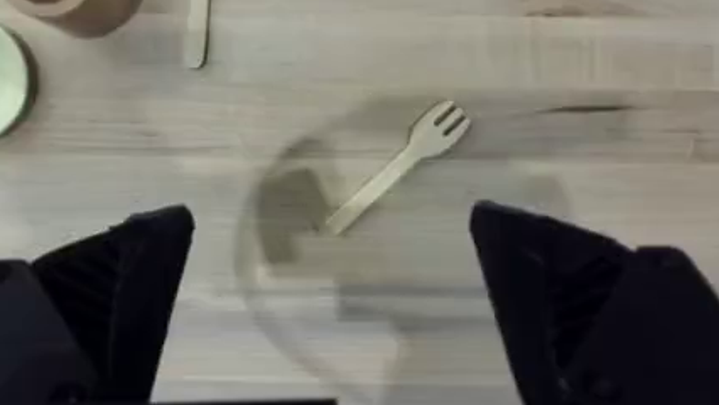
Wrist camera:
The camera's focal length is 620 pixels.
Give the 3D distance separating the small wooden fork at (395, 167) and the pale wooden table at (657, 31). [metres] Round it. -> 0.19 m
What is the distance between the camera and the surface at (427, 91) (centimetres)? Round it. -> 39 cm
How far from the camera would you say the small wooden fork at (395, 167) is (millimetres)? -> 395 mm
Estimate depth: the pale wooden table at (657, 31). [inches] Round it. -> 16 in
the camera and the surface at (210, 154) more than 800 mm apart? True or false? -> false
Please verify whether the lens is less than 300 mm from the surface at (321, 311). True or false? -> false
